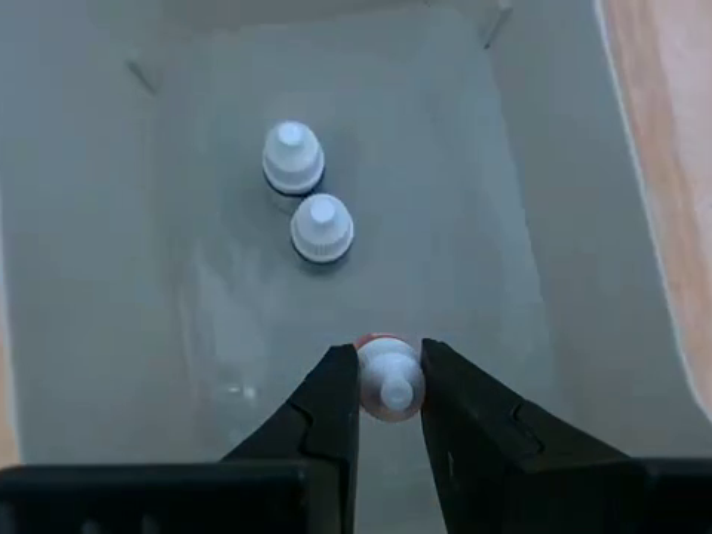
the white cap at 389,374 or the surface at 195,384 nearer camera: the white cap at 389,374
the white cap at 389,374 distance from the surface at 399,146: 4 inches
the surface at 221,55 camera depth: 7 inches
